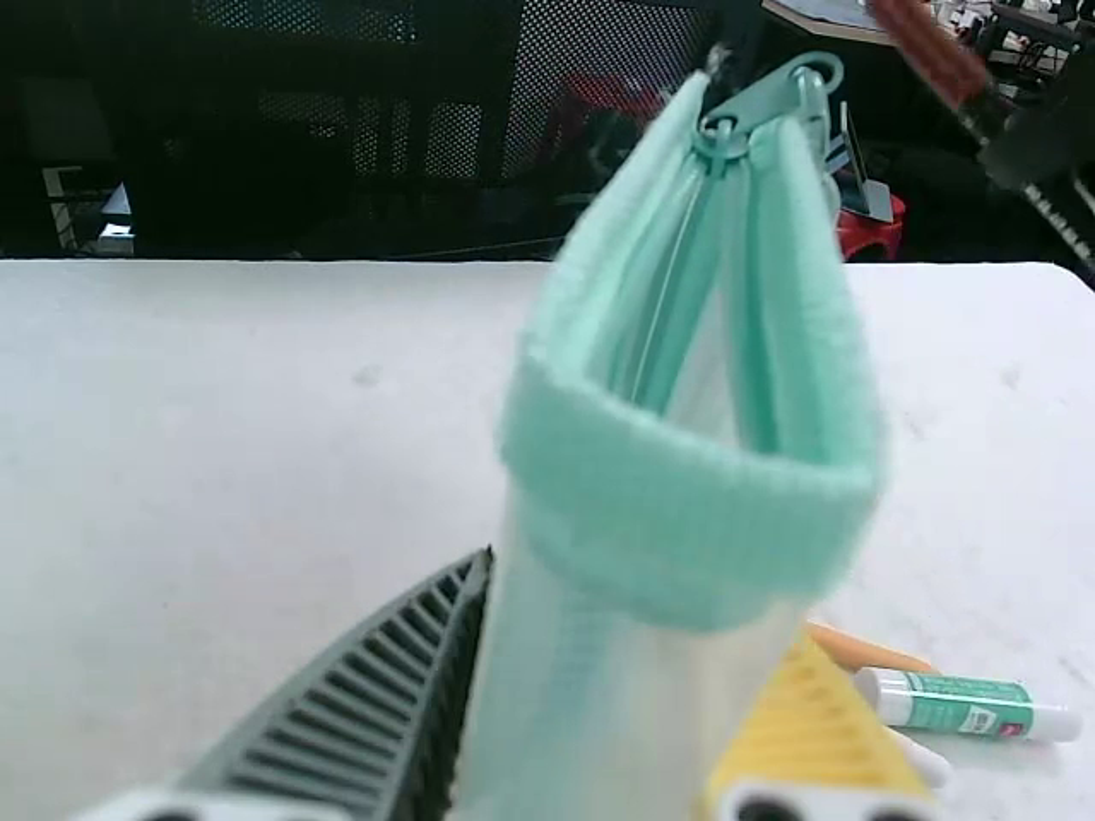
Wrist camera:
the white table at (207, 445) distance from lens (cm) ... 36.2
gripper opening for the green label (cm) ... 1.9
the green label depth (cm) ... 29.0
